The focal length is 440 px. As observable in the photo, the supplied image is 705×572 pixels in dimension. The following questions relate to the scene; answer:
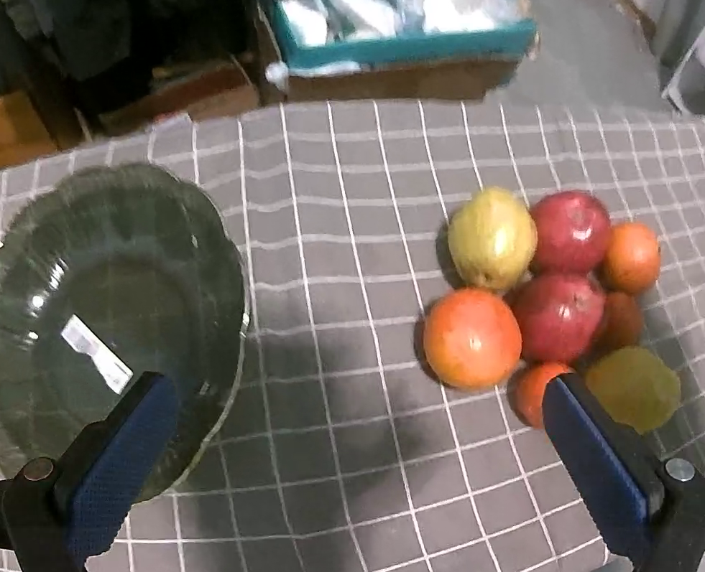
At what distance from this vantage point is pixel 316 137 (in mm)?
349

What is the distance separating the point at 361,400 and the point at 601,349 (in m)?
0.185

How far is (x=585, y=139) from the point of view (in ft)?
1.257

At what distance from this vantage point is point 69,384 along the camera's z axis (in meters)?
0.273

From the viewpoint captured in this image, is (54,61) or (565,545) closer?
(565,545)

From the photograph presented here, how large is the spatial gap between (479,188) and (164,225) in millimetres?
256

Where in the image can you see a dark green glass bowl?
[103,309]

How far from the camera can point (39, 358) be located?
276 mm

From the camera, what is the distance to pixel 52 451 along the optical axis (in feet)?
0.803

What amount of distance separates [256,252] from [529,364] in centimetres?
21.3

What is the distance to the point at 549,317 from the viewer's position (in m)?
0.269

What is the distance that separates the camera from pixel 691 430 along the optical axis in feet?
0.889

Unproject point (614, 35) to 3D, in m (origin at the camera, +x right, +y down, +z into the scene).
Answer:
(0.914, -0.849, 1.146)

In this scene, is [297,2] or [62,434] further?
[297,2]

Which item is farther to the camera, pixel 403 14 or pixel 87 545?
pixel 403 14

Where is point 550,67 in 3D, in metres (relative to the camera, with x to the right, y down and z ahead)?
(0.545, -0.586, 1.007)

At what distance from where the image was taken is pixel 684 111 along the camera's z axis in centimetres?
98.3

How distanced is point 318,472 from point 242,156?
0.790 ft
